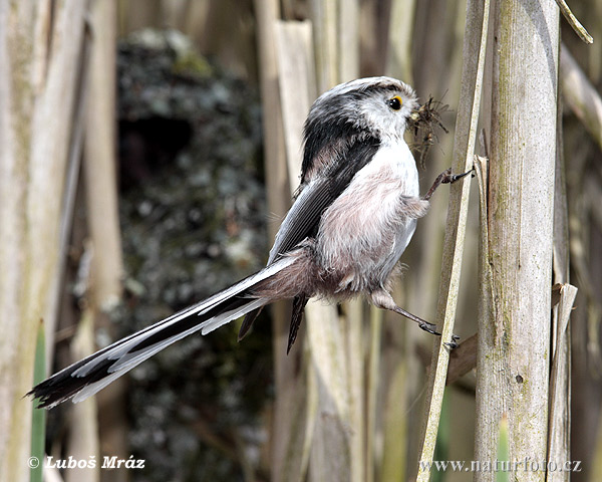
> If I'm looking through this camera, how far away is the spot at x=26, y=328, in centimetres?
around 25.9cm
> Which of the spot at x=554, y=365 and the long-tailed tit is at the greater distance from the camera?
the long-tailed tit
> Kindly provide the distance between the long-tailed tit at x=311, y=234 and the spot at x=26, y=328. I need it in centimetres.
around 8.2cm
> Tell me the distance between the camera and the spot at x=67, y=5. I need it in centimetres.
around 27.2cm
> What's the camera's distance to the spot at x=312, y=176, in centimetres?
around 27.2cm
